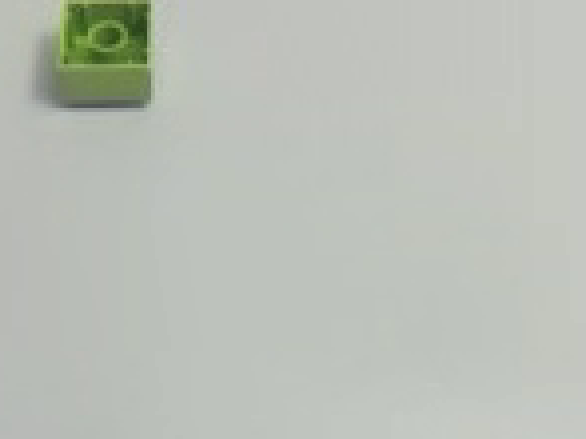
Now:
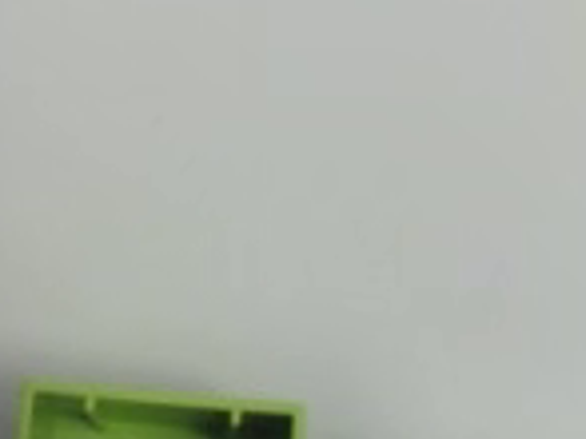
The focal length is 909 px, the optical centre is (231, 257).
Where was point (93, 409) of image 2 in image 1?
[87, 21]
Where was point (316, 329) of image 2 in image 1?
[166, 14]
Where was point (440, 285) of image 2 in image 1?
out of view
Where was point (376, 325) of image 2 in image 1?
[189, 12]
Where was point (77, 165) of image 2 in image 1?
out of view
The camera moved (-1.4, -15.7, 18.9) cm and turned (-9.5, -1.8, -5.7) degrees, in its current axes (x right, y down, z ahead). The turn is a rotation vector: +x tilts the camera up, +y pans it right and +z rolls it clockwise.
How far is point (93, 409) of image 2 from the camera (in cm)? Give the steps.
Match in image 1: (87, 21)
Lens distortion: too large to triangulate
Estimated depth ≈ 10.6 cm
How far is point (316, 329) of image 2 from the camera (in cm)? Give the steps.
Match in image 1: (166, 14)
Lens distortion: too large to triangulate
Estimated depth ≈ 12.5 cm
